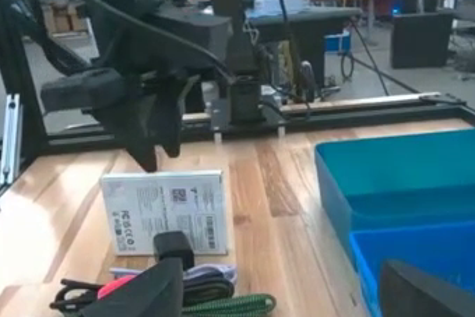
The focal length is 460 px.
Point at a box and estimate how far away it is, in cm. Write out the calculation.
Position in the image: (158, 203)
Endpoints: (107, 215), (224, 212)
Span in the image = √((224 − 107)² + (215 − 212)²) = 117 px
Physical span ≈ 11.6 cm
Depth = focal length × physical span / span in the image = 460 × 11.6 / 117 = 45.6 cm
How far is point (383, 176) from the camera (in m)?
0.54
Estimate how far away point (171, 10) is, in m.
0.36
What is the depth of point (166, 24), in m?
0.35
